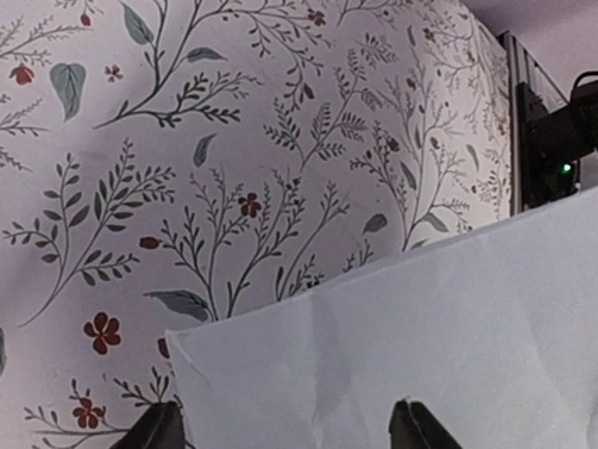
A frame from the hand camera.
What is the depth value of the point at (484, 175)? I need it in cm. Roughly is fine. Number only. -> 42
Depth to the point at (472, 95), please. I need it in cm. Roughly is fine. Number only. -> 47
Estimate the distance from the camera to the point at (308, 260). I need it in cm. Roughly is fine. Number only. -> 27
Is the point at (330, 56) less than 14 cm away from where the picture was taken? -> no
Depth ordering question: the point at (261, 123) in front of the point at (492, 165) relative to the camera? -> yes
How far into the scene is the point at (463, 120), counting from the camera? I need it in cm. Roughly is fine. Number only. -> 43
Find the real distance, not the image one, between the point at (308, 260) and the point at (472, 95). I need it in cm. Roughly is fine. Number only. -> 31
